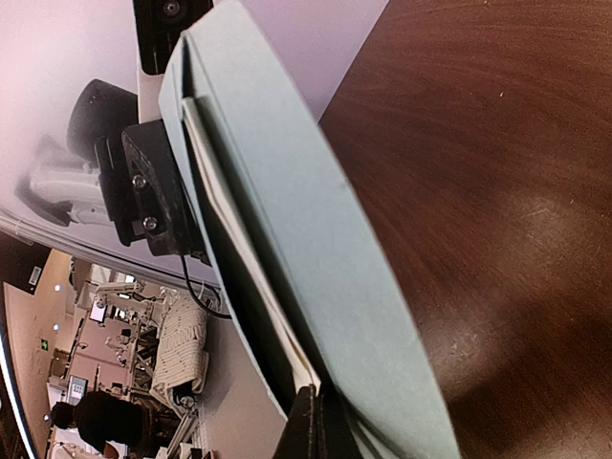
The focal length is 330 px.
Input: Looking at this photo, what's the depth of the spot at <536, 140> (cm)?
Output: 20.0 centimeters or so.
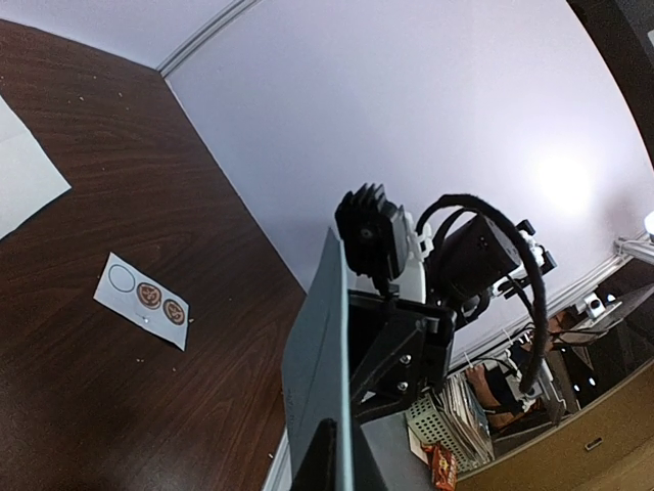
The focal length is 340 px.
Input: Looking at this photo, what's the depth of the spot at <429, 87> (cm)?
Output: 67.0 centimeters or so.
